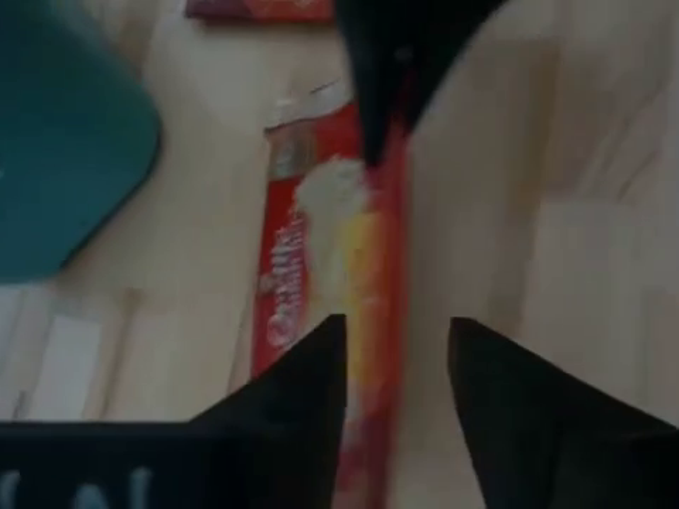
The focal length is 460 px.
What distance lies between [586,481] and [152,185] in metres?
0.28

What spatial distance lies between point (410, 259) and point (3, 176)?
0.19 m

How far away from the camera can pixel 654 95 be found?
19.9 centimetres

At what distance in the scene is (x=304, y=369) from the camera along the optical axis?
75 millimetres

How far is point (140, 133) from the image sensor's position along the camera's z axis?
0.27 meters

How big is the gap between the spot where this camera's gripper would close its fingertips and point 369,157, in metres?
0.07

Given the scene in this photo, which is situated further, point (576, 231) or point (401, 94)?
point (576, 231)

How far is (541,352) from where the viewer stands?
0.647ft

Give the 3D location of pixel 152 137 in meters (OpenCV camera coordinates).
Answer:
(-0.111, -0.069, 0.276)

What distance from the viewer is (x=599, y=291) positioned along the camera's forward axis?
0.635ft

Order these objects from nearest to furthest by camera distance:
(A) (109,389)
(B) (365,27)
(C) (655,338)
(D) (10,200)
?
1. (B) (365,27)
2. (C) (655,338)
3. (D) (10,200)
4. (A) (109,389)

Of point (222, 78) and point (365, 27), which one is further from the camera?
point (222, 78)

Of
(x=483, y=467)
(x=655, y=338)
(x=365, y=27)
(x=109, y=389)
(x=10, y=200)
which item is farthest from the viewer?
(x=109, y=389)

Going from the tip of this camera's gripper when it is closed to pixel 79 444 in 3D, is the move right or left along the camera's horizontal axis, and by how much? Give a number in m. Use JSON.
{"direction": "left", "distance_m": 0.035}

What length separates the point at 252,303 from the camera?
0.804ft

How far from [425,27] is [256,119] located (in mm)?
142

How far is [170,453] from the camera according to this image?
35 mm

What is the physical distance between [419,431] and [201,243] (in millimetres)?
154

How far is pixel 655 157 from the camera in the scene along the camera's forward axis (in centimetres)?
19.5

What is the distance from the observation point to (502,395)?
73 millimetres

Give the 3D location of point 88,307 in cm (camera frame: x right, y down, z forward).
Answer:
(-15.0, 3.2, 28.0)

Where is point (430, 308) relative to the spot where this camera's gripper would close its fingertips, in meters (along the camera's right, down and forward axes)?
(0.028, 0.006, 0.107)

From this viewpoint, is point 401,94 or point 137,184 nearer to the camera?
point 401,94

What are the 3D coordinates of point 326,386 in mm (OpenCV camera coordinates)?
(-2, 21, 73)

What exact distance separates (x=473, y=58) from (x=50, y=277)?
0.28 metres

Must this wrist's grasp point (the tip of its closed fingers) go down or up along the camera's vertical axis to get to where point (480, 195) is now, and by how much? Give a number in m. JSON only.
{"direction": "up", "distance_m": 0.048}
